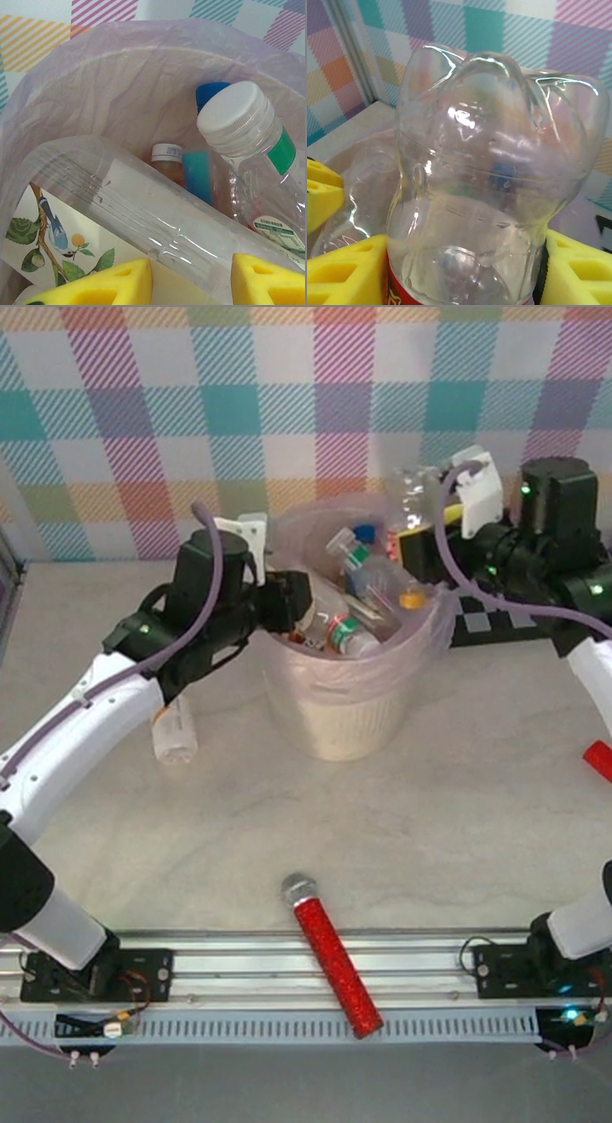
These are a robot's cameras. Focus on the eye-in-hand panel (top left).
(1) Still short of the white-capped bottle at pixel column 237, row 115 after the jaws advance 20 cm straight ahead?
Solution: No.
(2) Sideways move to line up with the white-capped bottle at pixel column 237, row 115, please. In centimeters, please.
Solution: 2.4 right
(3) As viewed from the wrist camera, by how much is the white-capped bottle at pixel column 237, row 115 above or below the gripper's line? In centimeters, please.
Solution: 3.6 up
